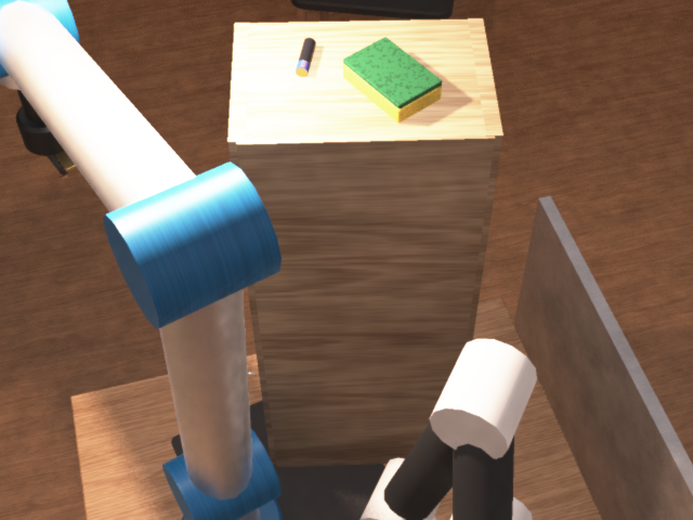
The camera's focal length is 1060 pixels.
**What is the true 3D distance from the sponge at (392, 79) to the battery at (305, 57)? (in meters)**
0.10

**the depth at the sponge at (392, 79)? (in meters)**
1.09

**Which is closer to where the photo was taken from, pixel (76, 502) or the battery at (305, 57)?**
battery at (305, 57)

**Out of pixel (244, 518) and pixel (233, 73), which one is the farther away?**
pixel (244, 518)

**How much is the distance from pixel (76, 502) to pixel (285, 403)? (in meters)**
1.16

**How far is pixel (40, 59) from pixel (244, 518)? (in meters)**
0.66

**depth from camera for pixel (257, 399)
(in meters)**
1.68

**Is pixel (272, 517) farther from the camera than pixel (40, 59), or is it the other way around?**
pixel (272, 517)

